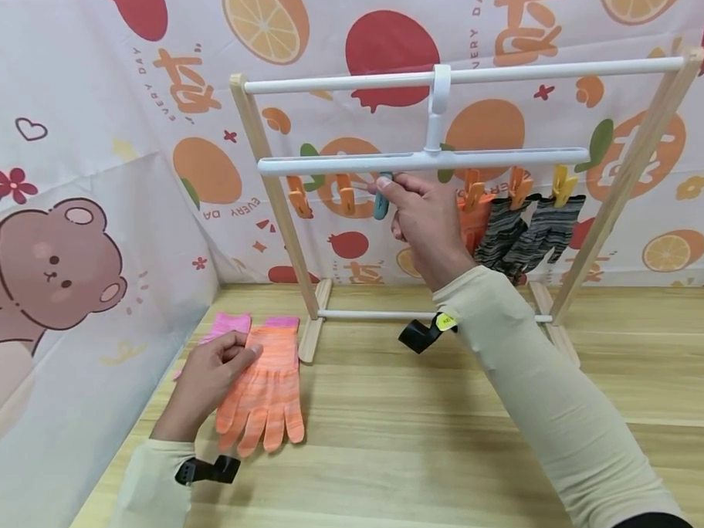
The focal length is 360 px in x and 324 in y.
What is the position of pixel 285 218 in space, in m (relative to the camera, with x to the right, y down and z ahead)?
(-0.090, -0.068, 0.499)

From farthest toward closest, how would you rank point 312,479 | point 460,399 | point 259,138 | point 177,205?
point 177,205 → point 460,399 → point 312,479 → point 259,138

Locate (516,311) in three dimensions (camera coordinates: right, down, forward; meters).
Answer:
(0.143, 0.046, 0.312)

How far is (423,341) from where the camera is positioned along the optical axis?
32.2 centimetres

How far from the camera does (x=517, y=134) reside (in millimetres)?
497

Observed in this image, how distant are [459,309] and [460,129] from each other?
317 mm

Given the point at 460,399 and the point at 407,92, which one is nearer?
the point at 407,92

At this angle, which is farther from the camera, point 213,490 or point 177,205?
point 177,205

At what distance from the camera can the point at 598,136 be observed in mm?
493

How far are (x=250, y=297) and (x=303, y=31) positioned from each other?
1.767ft

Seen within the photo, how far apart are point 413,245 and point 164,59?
0.433 meters

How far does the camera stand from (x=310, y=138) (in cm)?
53.1

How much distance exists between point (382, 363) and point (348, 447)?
0.500 feet

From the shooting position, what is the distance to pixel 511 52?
0.424 metres

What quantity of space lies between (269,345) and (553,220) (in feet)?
1.377

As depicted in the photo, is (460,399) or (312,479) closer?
(312,479)

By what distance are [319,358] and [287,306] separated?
0.538 feet

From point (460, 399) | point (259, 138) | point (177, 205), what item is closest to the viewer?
point (259, 138)

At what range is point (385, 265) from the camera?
28.10 inches

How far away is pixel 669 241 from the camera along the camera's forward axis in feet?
2.045

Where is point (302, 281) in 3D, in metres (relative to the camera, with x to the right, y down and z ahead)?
(-0.079, 0.032, 0.592)

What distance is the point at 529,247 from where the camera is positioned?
499 mm

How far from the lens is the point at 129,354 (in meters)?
0.593
